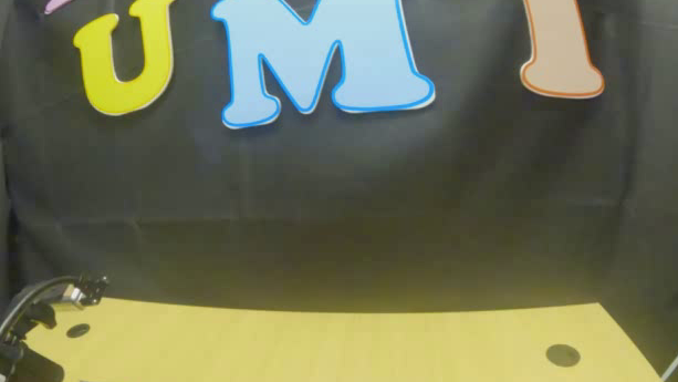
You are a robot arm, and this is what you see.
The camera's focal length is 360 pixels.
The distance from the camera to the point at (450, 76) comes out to 0.483m.
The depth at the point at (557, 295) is 0.520m.
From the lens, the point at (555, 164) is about 0.470m away.
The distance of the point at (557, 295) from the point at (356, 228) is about 0.386m.
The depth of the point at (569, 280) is 0.507m.
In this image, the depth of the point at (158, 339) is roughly 0.501m.
